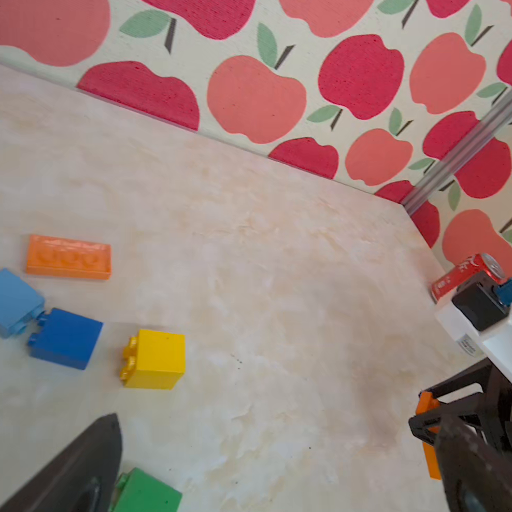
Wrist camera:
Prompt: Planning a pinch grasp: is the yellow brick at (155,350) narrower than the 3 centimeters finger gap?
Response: no

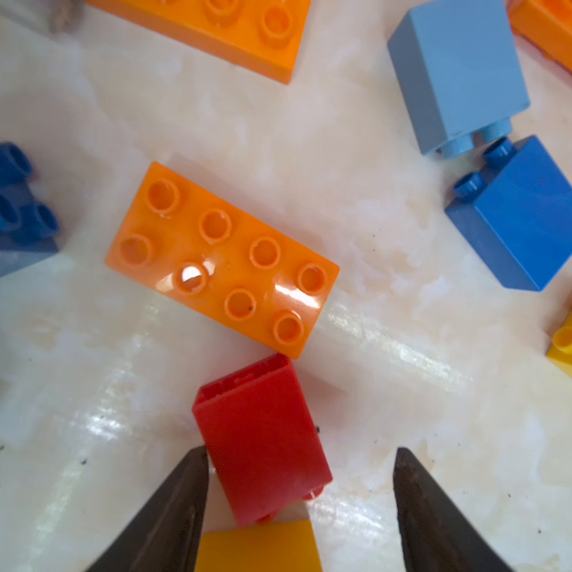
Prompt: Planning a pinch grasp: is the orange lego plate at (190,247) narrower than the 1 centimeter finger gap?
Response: no

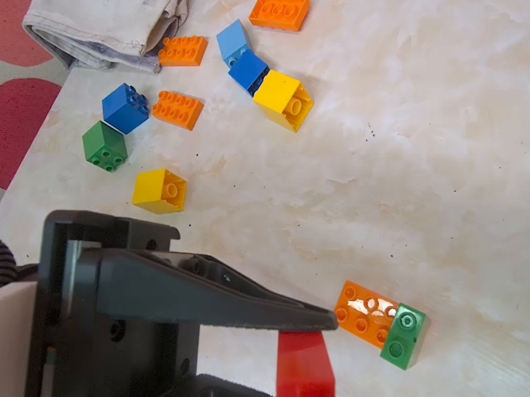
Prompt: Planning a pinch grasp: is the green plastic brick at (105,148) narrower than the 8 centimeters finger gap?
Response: yes

